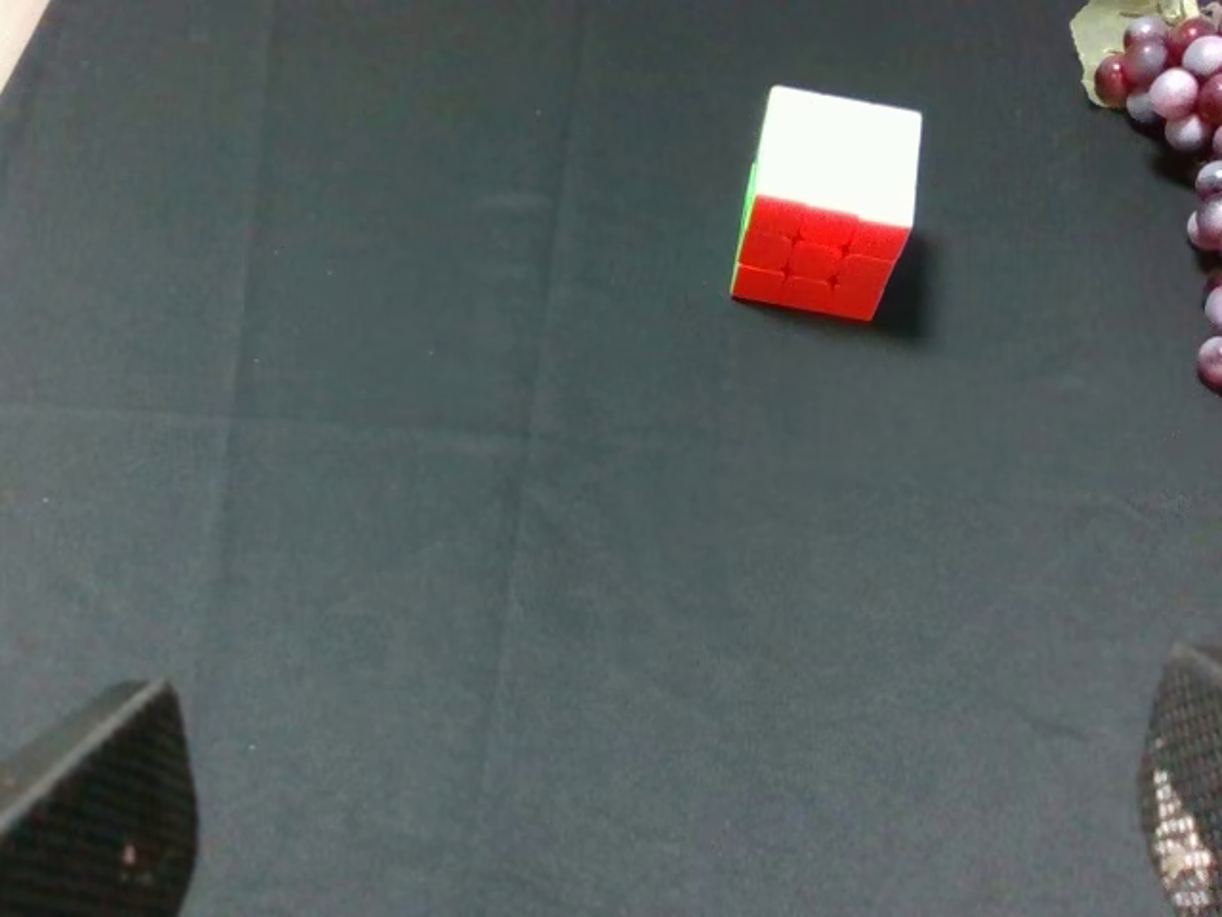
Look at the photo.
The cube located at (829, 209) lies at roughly 15.7 inches from the camera.
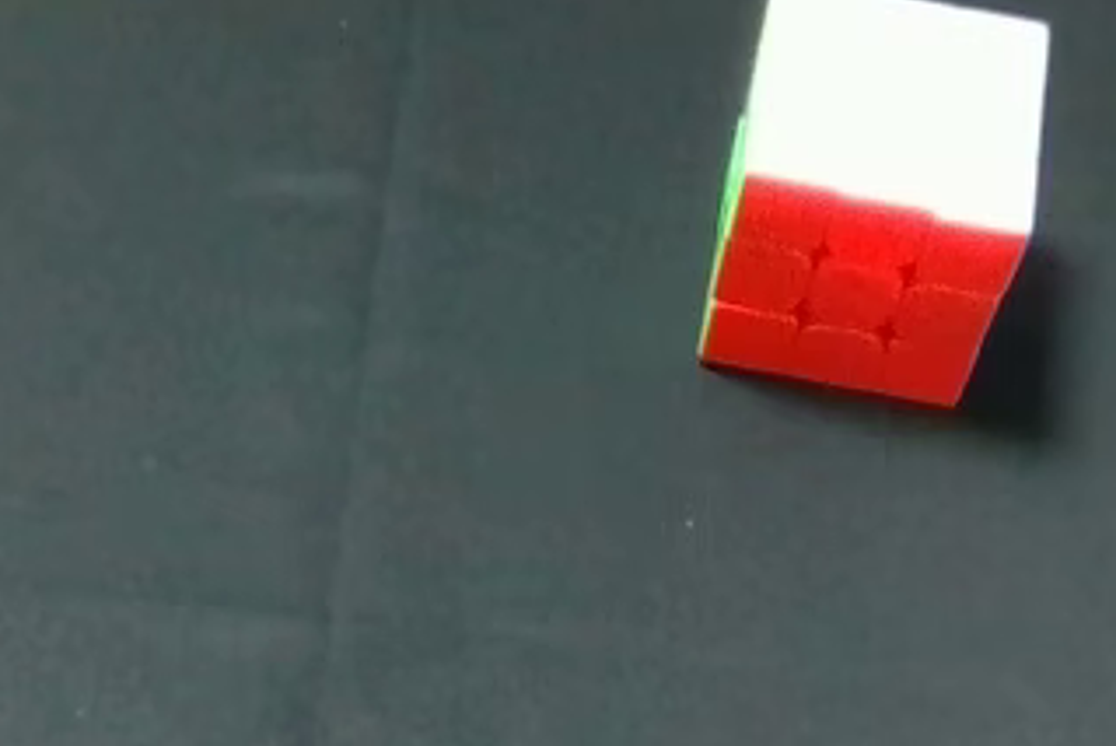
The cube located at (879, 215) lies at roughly 15.8 inches from the camera.
